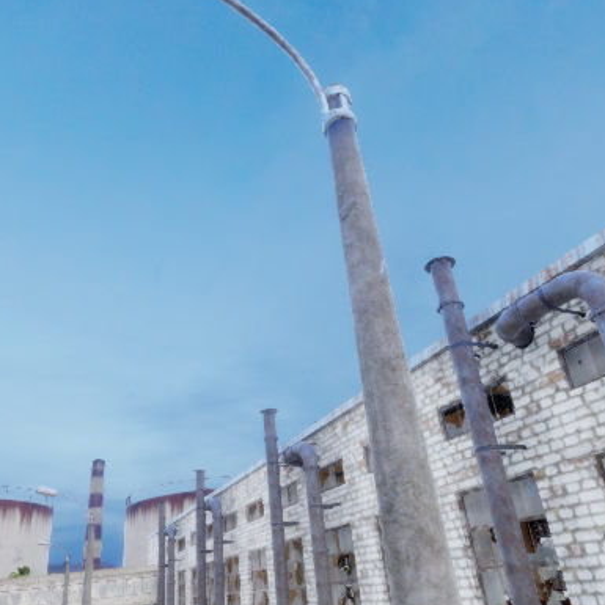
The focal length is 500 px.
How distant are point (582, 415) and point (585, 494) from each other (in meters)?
1.71

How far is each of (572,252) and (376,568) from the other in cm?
1225

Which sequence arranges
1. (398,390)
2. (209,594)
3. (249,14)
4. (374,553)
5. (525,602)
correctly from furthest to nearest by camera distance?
(209,594)
(374,553)
(525,602)
(249,14)
(398,390)

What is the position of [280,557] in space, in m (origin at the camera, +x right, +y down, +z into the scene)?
(-0.95, 11.40, 21.42)

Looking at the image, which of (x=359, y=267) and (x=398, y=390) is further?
(x=359, y=267)

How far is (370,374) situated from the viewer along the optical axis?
3.17 meters

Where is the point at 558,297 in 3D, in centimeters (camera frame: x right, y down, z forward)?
(551, -4, 1069)

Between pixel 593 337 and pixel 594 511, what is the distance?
3.80m

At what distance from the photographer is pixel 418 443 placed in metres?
2.92

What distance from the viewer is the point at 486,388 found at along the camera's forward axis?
13730mm

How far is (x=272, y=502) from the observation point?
74.2ft

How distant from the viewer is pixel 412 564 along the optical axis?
256 centimetres

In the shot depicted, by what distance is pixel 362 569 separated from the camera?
57.6 ft

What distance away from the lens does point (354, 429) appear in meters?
19.4

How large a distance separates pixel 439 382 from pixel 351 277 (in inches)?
501

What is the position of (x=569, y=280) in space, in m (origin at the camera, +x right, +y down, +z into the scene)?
(5.57, -0.40, 10.40)

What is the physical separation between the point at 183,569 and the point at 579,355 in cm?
3594

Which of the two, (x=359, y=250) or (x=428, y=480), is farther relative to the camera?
(x=359, y=250)

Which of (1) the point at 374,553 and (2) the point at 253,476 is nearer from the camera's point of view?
(1) the point at 374,553

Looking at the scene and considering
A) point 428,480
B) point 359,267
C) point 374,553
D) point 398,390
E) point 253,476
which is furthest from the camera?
point 253,476

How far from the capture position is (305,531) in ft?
71.7

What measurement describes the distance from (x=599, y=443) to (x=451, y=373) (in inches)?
195

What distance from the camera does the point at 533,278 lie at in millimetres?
12513
